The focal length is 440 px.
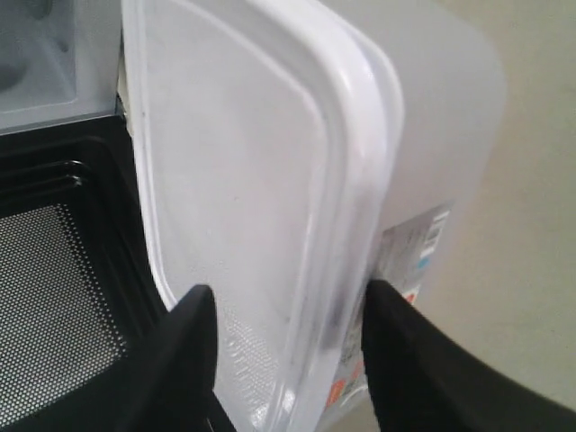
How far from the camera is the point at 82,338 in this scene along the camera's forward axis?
0.938 ft

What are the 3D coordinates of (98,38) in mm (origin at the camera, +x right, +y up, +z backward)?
(-133, 112, -316)

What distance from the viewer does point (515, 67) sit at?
12.3cm

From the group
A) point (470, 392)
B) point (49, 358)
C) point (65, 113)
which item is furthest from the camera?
point (65, 113)

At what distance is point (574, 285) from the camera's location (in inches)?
4.95

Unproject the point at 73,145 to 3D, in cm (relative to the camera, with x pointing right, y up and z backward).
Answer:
(-16.6, 4.0, -34.8)

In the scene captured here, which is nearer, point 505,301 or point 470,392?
point 470,392

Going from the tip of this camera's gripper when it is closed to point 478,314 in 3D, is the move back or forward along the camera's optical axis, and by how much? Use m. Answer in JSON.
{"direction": "forward", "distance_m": 0.037}

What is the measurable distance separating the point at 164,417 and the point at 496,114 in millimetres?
116

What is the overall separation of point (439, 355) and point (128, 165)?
1.035ft

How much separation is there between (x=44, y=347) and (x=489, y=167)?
273 millimetres

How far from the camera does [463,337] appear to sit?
0.543 feet

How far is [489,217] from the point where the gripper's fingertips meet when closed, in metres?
0.073

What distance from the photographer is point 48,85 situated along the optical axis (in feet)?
1.166

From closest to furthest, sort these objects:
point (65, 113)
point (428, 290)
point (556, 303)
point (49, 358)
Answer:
1. point (556, 303)
2. point (428, 290)
3. point (49, 358)
4. point (65, 113)

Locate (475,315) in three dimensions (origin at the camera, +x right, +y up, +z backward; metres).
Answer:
(0.067, -0.042, -0.158)

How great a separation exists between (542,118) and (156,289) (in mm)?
256

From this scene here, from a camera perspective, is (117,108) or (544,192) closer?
(544,192)

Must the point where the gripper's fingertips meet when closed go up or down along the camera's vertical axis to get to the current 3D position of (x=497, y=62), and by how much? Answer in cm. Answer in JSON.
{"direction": "up", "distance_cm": 7.0}

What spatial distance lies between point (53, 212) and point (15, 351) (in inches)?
3.92

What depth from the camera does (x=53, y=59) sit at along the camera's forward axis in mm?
361

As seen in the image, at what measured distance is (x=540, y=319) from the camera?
13.7cm

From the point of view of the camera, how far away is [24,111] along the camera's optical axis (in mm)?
341

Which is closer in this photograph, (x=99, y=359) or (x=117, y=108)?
(x=99, y=359)

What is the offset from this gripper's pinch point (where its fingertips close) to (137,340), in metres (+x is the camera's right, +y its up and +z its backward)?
(-0.098, -0.063, -0.175)

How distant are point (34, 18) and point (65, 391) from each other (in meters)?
0.271

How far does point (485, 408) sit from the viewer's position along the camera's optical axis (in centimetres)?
6.4
